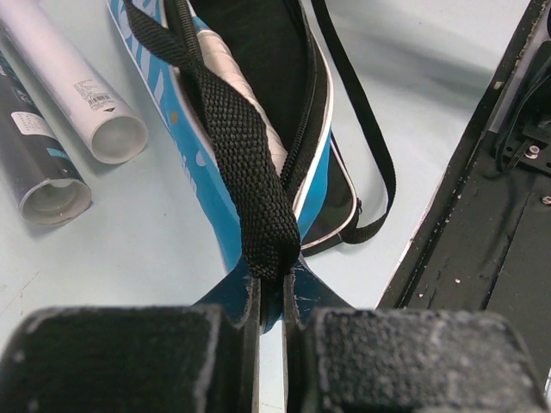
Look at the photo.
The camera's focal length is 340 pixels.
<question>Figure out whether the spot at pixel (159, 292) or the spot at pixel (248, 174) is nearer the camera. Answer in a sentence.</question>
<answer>Of the spot at pixel (248, 174) and the spot at pixel (159, 292), the shallower in depth is the spot at pixel (248, 174).</answer>
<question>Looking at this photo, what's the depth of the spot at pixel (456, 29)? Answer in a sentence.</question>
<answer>Measured from the camera, the spot at pixel (456, 29) is 0.463 m away.</answer>
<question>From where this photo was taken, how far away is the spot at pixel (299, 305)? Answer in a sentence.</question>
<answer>As far as I can tell, the spot at pixel (299, 305) is 0.079 m from the camera.</answer>
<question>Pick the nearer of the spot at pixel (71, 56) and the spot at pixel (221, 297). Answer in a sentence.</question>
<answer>Comparing the spot at pixel (71, 56) and the spot at pixel (221, 297), the smaller distance from the camera belongs to the spot at pixel (221, 297).</answer>
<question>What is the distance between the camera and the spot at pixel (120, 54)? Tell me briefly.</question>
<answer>The depth of the spot at pixel (120, 54) is 0.487 m.</answer>
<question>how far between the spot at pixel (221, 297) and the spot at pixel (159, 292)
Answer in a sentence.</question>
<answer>Taking depth into account, the spot at pixel (221, 297) and the spot at pixel (159, 292) are 0.271 m apart.</answer>
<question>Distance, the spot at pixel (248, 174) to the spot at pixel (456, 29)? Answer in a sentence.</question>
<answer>The direct distance between the spot at pixel (248, 174) and the spot at pixel (456, 29) works out to 0.503 m.</answer>
